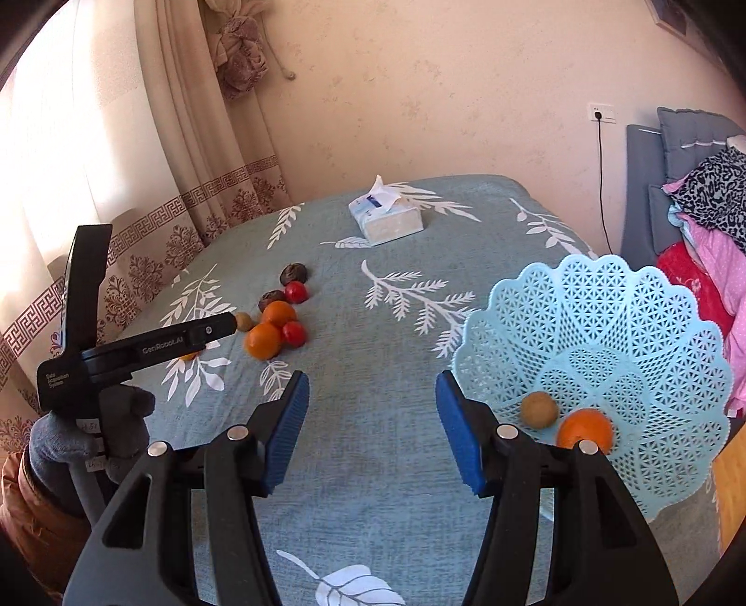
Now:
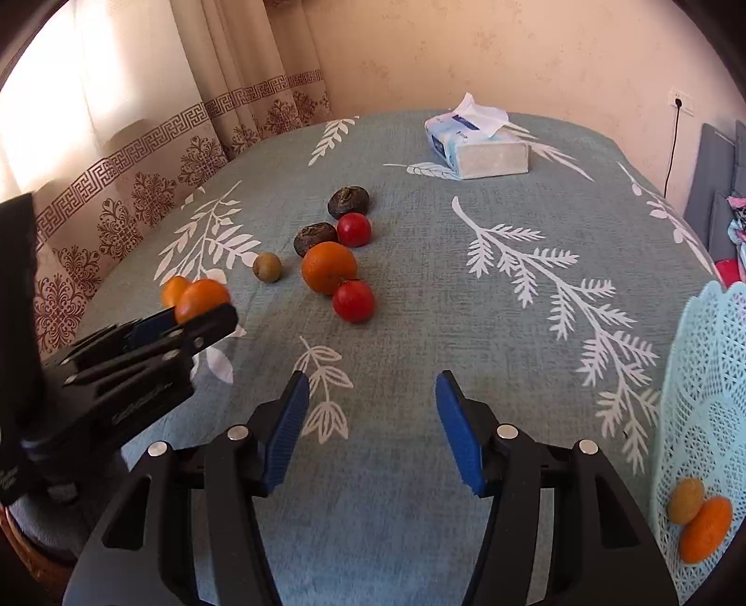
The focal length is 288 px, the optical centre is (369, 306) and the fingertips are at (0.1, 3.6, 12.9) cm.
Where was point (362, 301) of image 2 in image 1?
[299, 333]
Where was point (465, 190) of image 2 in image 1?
[372, 254]
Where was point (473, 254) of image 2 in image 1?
[369, 295]
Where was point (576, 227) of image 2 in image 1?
[451, 261]
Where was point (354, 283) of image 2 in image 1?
[292, 322]
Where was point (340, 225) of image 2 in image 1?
[286, 290]
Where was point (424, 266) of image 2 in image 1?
[337, 308]
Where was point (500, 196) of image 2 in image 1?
[396, 252]
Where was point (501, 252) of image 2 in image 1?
[388, 291]
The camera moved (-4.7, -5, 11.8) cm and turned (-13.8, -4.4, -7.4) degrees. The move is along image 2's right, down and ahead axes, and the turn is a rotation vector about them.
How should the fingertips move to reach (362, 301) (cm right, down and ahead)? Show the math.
In image 1: (299, 333)
Lens distortion: small
Without the rotation = (299, 333) rotated by (13.8, 4.4, 7.4) degrees = (323, 256)
Parallax in y = 256 - 301 = -45 px
Pixels from centre = 256 - 306 = -50 px
Depth = (focal length × move down - pixels from centre × move ahead) / parallax = (288 × (-5) - (-50) × 11.8) / (-45) = (-1440 - (-590)) / (-45) = -850 / (-45) = 18.9 cm
Right of the camera = (x - centre x) × depth / focal length = (362 - 369) × 18.9 / 288 = -0.5 cm
Down from the camera = (y - centre y) × depth / focal length = (301 - 306) × 18.9 / 288 = -0.3 cm
From the fingertips = (right, down, depth) - fingertips = (-0.5, -0.3, 18.9) - (0.1, 3.6, 12.9) = (-0.6, -3.9, 6.0) cm
Is that point where the fingertips would close? no
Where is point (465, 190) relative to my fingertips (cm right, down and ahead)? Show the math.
In image 1: (372, 254)
Lens distortion: too large to triangulate
Depth ≈ 26.4 cm
Right of the camera ≈ 9.7 cm
Down from the camera ≈ -11.8 cm
From the fingertips = (right, down, depth) - fingertips = (9.7, -11.8, 26.4) - (0.1, 3.6, 12.9) = (9.6, -15.4, 13.5) cm
Is that point where the fingertips would close? no
